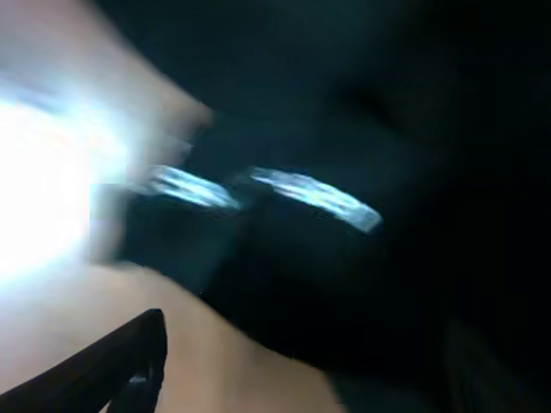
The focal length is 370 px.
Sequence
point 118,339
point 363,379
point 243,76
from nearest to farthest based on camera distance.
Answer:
point 118,339
point 243,76
point 363,379

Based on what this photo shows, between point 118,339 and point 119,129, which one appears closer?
point 118,339

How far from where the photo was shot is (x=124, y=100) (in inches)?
4.51

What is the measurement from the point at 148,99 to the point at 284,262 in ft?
0.218

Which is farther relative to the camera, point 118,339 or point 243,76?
point 243,76

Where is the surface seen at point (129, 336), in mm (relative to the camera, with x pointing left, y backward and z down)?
(32, -84, 29)

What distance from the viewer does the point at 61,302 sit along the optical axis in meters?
0.127

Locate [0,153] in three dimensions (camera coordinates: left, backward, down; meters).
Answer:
(0.080, -0.115, -0.016)

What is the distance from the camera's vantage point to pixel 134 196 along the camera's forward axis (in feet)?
0.396

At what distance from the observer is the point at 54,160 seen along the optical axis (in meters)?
0.117

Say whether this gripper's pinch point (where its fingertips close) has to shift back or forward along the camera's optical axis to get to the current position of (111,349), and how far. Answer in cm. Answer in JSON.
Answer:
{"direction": "back", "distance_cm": 1.7}

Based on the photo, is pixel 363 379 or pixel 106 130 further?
pixel 363 379

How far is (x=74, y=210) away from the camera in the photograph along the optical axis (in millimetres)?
121

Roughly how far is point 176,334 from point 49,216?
5.6 cm

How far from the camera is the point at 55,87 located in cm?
11.3

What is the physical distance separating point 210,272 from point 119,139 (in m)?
0.050

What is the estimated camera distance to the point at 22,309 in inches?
4.98

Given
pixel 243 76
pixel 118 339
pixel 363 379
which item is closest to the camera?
pixel 118 339

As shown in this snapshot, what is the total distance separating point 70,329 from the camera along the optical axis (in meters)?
0.129

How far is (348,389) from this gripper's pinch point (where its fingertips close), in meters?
0.060

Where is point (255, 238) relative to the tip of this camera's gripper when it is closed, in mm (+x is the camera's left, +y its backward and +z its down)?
(14, -29, -24)

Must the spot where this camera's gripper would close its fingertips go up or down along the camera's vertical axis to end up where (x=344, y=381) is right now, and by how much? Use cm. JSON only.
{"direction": "down", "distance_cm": 3.2}

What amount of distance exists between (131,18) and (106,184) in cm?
4.9

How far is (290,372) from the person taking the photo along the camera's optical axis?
13.8 cm

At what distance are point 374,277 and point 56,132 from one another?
110 millimetres

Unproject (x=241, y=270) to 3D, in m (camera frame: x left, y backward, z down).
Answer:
(0.011, -0.127, 0.021)
